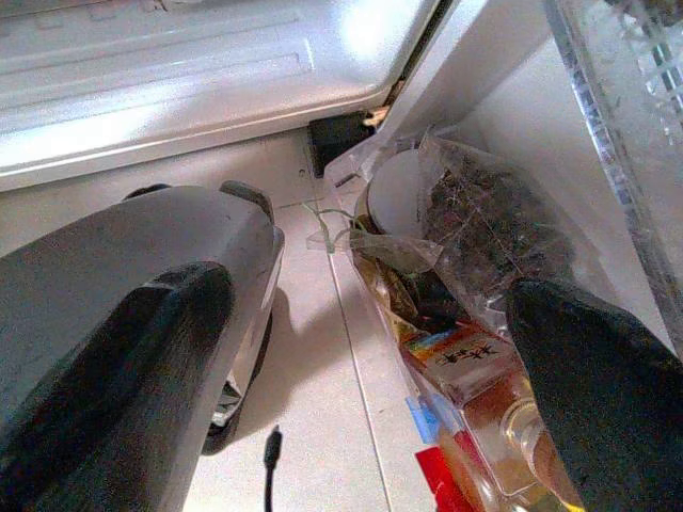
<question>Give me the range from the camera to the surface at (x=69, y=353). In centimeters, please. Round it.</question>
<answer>~6 cm</answer>
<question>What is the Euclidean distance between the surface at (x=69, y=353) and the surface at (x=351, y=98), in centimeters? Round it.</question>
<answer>~44 cm</answer>
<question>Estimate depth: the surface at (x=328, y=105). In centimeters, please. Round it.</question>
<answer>~47 cm</answer>
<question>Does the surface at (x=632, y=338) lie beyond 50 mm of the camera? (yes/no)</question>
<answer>yes</answer>
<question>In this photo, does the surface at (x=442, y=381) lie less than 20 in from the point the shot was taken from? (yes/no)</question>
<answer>yes</answer>
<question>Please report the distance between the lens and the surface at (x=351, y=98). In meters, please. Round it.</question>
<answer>~0.46 m</answer>
